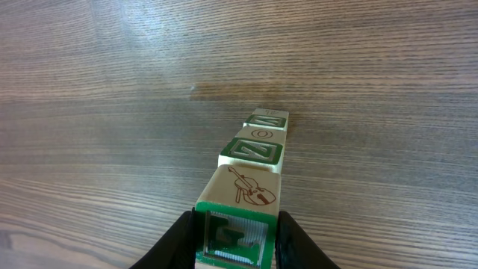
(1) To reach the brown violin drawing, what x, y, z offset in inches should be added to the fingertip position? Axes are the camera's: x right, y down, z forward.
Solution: (0.3, -0.4, -0.1)
